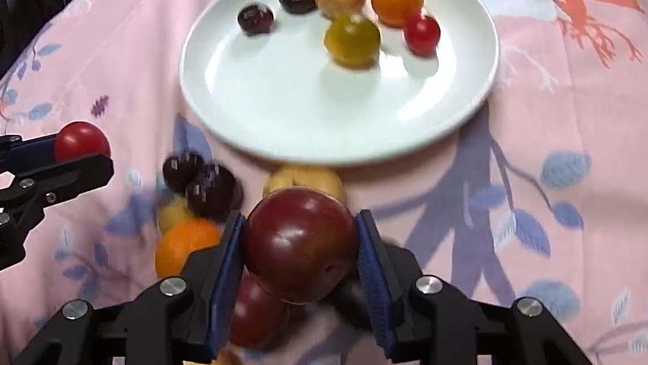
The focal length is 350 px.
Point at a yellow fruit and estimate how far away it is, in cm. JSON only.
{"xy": [293, 175], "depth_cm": 19.2}
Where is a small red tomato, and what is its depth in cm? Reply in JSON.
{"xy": [81, 137], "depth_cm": 15.2}
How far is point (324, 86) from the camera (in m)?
0.259
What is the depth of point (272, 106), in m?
0.255
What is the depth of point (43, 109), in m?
0.323
